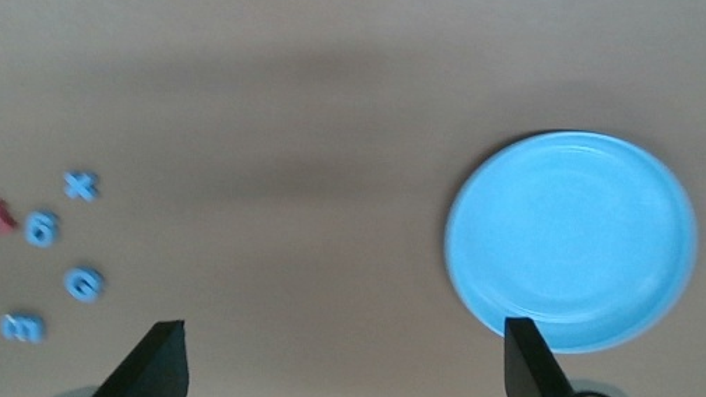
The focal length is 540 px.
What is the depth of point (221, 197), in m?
0.491
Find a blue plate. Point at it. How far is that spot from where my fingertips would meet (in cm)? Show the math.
Where the fingertips would meet: pixel (344, 329), depth ≈ 16.4 cm
Blue plate: pixel (571, 231), depth ≈ 46.3 cm
Forward = object depth − fingertip depth = 46.3 − 16.4 = 29.9 cm
Right of the fingertips ≈ 17.4 cm
Down from the fingertips ≈ 2.5 cm
Distance = √(forward² + right² + down²) = √(29.9² + 17.4² + 2.5²) = 34.7 cm
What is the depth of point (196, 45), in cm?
46.2
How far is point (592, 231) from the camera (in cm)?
46.1
